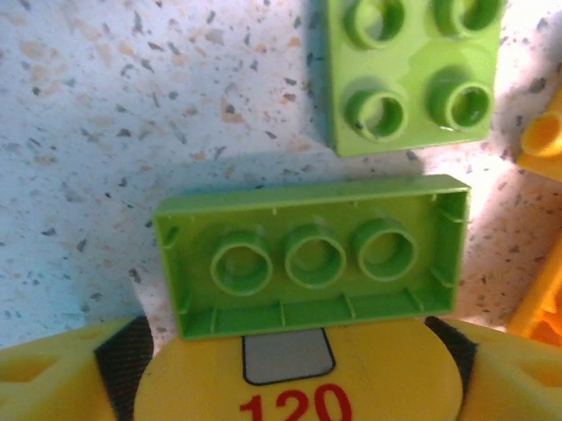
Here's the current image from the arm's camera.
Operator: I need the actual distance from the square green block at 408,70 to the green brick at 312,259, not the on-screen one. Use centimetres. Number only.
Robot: 4.3
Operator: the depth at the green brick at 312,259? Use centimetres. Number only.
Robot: 7.7
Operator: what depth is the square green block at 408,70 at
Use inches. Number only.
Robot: 2.5
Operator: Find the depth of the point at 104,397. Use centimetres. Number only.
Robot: 7.1
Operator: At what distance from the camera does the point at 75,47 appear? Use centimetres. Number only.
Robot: 6.6
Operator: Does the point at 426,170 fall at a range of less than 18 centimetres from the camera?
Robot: Yes.
